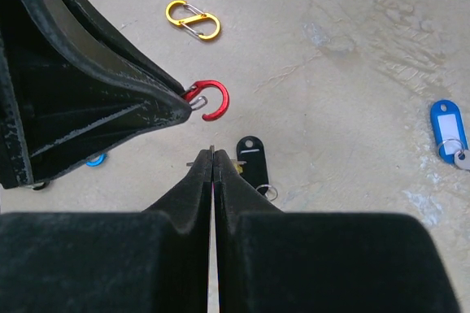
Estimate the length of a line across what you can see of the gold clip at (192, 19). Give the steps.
Physical size ≈ 2.0 cm
Opposite edges: (188, 29), (198, 9)
Size in the image = sqrt((198 - 188)^2 + (29 - 9)^2) = 22 px
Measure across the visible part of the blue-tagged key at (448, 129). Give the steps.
Physical size ≈ 4.3 cm
Opposite edges: (442, 100), (454, 155)
Size in the image = sqrt((454 - 442)^2 + (155 - 100)^2) = 56 px
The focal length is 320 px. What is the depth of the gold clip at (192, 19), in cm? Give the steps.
Depth = focal length * physical size / size in the image = 320 * 2.0 / 22 = 29.1 cm
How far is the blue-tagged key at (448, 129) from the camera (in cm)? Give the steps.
Depth = focal length * physical size / size in the image = 320 * 4.3 / 56 = 24.6 cm
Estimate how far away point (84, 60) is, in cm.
9.0
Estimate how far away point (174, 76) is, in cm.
27.3
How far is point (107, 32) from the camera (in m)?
0.119
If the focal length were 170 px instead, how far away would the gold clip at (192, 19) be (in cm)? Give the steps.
Depth = focal length * physical size / size in the image = 170 * 2.0 / 22 = 15.5 cm
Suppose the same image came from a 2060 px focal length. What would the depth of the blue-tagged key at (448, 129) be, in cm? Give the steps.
Depth = focal length * physical size / size in the image = 2060 * 4.3 / 56 = 158.2 cm
